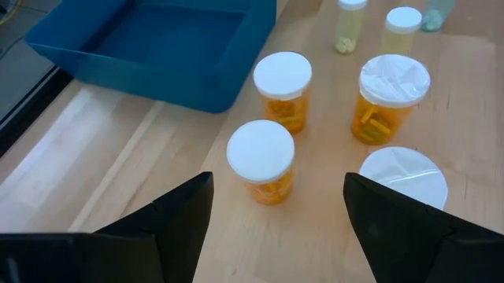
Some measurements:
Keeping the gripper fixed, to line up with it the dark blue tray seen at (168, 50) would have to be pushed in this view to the right.
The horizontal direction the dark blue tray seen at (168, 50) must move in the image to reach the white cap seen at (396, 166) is right.
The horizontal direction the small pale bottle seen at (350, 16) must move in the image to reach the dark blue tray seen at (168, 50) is left.
